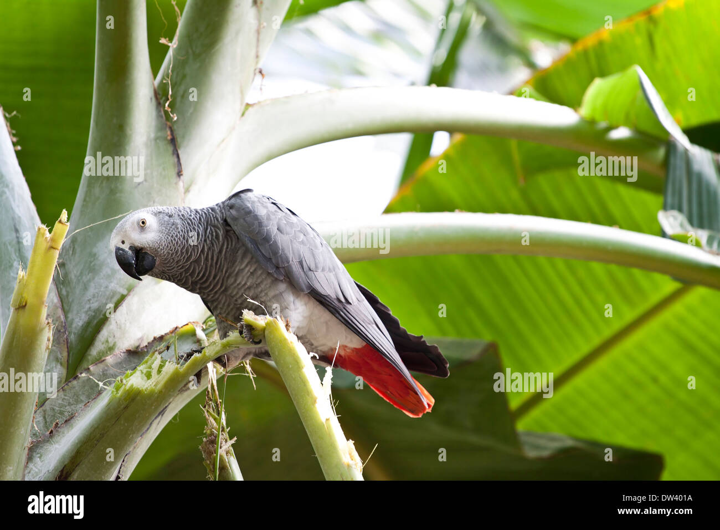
1. Tell me how far into the scene the parrot located at 283,281 sits, measured from the camera. [centimetres] A rough figure will do. Use a full sentence.
The depth at the parrot located at 283,281 is 77 cm.
2. Tell me the distance between the parrot located at 283,281 and the plant stem located at 423,115. [centimetres] A rough figure will do. Use a full sentence.
The vector from the parrot located at 283,281 to the plant stem located at 423,115 has a length of 20 cm.
3. Tell me the distance from the camera to the plant stem located at 423,115. [centimetres] A rough figure will do. Use a full sentence.
By my estimate, the plant stem located at 423,115 is 76 cm from the camera.
